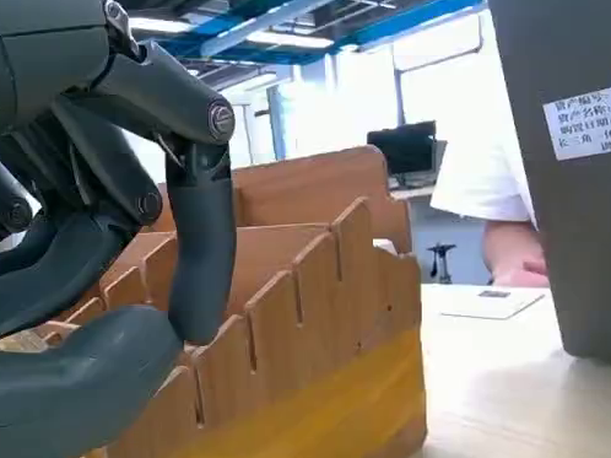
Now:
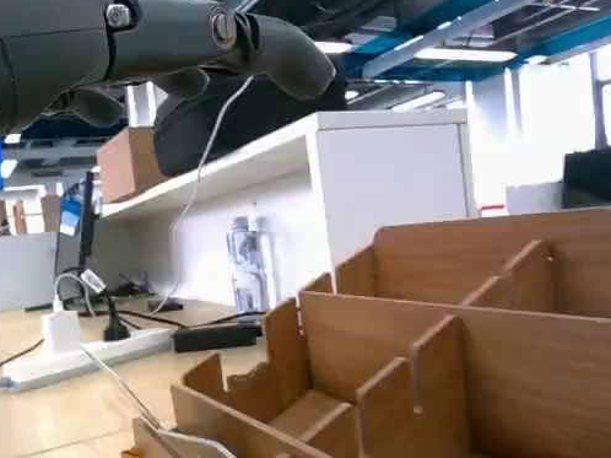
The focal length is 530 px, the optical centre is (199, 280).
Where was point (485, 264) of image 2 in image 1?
hidden
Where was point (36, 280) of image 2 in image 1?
out of view
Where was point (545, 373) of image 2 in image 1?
hidden
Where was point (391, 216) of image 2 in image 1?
hidden
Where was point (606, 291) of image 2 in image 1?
[267, 218]
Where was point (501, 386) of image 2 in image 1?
hidden
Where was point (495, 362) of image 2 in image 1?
hidden
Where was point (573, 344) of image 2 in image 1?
hidden
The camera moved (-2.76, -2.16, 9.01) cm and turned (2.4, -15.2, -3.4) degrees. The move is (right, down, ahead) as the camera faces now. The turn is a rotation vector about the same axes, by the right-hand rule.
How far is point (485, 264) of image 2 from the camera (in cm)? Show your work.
In image 1: hidden, so can't triangulate
Depth ≈ 22.4 cm
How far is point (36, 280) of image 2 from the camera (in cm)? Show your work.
In image 1: out of view, so can't triangulate
Depth ≈ 159.5 cm
